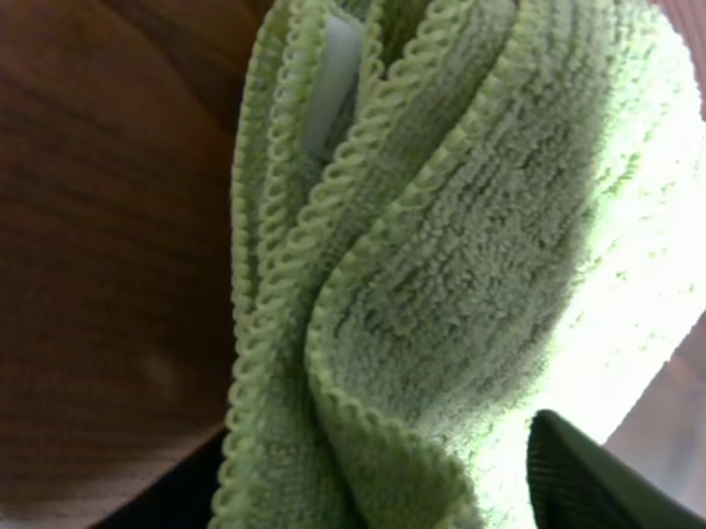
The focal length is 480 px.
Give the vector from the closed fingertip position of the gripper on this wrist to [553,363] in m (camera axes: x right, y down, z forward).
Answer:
(0.036, -0.013, 0.003)

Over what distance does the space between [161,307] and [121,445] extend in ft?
0.091

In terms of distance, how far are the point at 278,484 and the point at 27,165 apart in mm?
57

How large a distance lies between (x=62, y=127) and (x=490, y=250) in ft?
0.219

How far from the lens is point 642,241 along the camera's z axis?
3.69 inches

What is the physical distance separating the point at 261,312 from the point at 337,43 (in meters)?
0.044

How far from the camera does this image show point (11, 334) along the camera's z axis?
7.6cm

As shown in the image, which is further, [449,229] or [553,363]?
[553,363]

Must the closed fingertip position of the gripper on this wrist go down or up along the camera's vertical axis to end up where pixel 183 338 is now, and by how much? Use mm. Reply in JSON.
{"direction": "up", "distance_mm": 20}

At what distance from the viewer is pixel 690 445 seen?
1.366 feet

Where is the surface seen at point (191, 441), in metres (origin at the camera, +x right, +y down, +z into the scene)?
(-0.033, 0.036, 0.101)

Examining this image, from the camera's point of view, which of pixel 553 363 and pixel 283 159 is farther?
pixel 553 363

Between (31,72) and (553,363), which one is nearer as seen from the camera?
(31,72)

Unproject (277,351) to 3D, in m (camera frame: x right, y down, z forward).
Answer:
(-0.011, 0.012, 0.068)

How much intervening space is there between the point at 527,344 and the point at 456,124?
1.82 inches

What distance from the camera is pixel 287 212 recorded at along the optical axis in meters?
0.076

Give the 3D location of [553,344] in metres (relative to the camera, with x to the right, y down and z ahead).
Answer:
(0.041, 0.016, 0.095)

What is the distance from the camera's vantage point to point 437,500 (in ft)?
0.231

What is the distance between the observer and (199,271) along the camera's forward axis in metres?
0.090

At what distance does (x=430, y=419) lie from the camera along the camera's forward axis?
87 millimetres

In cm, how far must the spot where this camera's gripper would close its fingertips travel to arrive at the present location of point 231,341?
3.6

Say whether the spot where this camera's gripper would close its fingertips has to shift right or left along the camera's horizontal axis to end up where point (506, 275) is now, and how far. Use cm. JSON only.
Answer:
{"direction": "right", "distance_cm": 2.0}

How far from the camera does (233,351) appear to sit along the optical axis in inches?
3.93

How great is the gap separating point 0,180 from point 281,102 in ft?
0.133

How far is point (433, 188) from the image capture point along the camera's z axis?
0.069 metres
